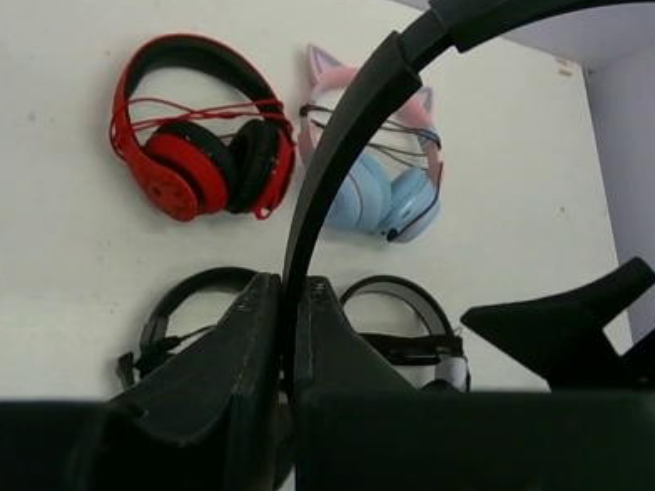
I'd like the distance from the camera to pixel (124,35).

24.1 in

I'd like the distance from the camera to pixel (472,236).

31.4 in

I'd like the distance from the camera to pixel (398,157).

29.8 in

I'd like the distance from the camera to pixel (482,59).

35.1 in

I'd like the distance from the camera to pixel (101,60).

23.4 in

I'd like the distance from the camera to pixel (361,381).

3.4 in

